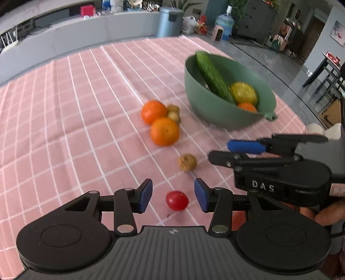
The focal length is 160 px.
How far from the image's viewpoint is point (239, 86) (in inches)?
11.98

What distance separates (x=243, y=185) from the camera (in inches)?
5.04

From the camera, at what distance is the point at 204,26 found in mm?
1788

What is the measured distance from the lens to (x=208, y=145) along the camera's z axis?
0.271 m

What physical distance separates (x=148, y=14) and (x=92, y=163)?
1.770 meters

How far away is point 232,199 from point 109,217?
0.156m

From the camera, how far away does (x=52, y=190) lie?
0.576 ft

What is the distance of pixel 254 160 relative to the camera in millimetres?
132

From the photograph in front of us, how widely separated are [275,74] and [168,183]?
2.215 meters

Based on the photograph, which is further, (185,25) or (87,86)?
(185,25)

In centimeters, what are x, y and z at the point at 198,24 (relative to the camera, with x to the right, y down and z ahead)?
(36.2, -164.3, 174.9)

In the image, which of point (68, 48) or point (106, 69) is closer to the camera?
point (106, 69)

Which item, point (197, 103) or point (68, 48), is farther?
point (68, 48)

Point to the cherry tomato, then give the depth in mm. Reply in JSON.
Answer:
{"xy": [177, 200], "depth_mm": 190}

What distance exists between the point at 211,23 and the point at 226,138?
2.667 m

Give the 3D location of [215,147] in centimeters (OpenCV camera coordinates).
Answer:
(7.3, 0.6, 27.1)

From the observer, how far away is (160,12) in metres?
1.169

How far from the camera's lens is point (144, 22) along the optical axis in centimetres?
134.0

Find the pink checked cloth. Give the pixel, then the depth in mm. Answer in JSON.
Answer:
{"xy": [75, 107], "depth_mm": 265}
